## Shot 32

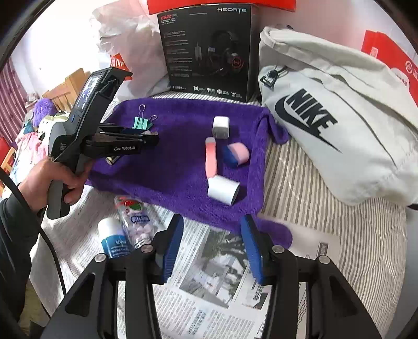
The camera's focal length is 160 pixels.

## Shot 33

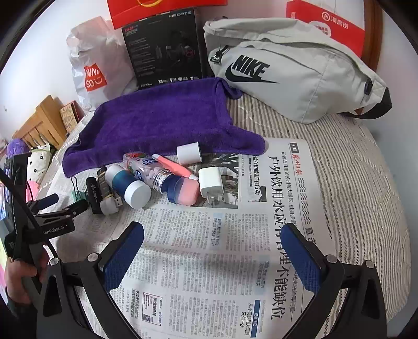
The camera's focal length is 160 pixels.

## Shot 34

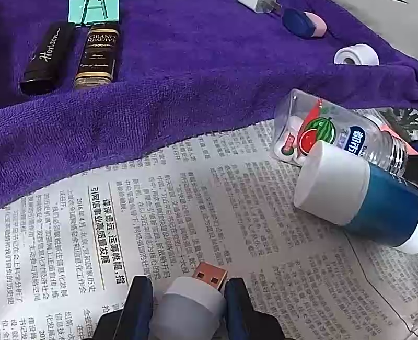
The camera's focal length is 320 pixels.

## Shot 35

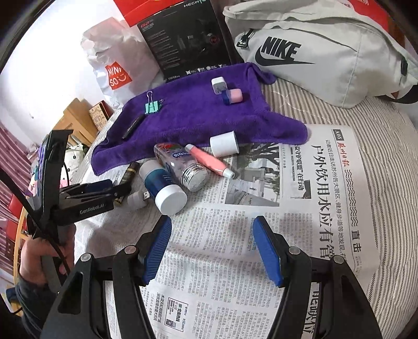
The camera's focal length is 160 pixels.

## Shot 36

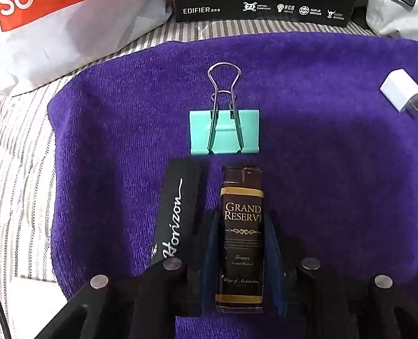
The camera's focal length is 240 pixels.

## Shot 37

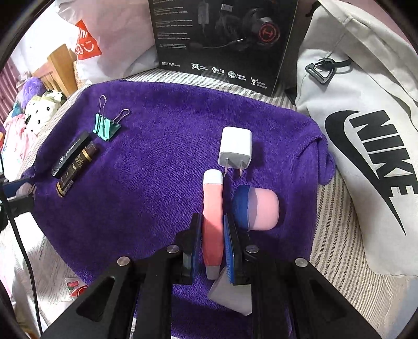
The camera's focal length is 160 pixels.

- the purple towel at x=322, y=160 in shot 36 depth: 0.140m
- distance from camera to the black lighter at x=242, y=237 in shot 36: 0.112m
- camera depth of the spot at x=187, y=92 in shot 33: 0.338m
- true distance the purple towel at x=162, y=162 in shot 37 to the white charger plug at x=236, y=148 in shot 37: 0.072m
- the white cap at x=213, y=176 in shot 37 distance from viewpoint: 0.130m
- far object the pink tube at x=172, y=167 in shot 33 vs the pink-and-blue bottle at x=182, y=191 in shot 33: the pink tube
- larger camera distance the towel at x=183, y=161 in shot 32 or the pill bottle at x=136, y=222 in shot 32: the towel
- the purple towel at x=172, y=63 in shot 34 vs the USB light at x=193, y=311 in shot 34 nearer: the USB light
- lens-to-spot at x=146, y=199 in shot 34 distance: 0.146m
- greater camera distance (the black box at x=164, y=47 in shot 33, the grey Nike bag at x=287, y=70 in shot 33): the black box
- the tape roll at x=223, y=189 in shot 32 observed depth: 0.181m
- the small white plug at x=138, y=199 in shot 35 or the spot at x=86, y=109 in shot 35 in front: the small white plug at x=138, y=199 in shot 35
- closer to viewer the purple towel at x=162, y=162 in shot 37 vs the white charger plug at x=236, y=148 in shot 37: the white charger plug
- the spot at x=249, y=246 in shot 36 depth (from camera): 0.110m
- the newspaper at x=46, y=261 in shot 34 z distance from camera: 0.117m
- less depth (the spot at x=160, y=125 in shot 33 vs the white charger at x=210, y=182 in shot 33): the white charger at x=210, y=182 in shot 33
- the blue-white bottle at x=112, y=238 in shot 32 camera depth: 0.149m
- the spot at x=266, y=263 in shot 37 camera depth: 0.066m
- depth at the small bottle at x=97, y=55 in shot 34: 0.185m
